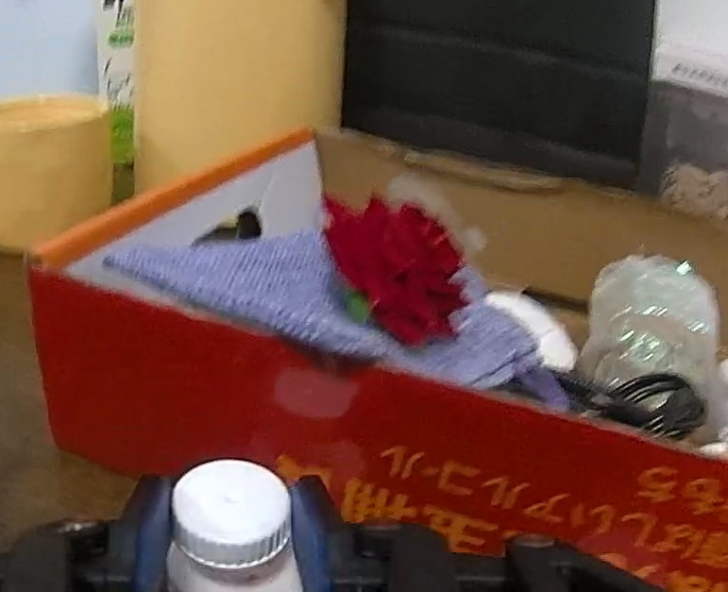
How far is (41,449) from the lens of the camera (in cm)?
22.4

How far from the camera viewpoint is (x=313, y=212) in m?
0.392

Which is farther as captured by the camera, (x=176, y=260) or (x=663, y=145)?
(x=663, y=145)

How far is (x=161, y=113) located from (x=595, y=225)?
0.872 feet

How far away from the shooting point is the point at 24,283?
0.340m

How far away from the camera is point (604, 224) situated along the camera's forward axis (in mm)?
357

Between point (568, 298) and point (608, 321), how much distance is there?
98mm

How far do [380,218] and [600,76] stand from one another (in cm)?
31.5

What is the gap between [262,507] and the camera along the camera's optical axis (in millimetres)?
120

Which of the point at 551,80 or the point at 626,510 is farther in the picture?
the point at 551,80

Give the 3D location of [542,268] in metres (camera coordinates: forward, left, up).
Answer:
(0.379, -0.099, 0.015)

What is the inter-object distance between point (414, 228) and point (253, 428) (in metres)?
0.083

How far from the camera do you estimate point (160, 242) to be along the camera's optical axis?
0.846ft

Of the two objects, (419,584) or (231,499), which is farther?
(231,499)

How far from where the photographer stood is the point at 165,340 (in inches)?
7.22

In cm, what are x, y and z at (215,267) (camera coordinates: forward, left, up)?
(21.3, 4.5, 0.9)

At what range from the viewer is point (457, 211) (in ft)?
1.258
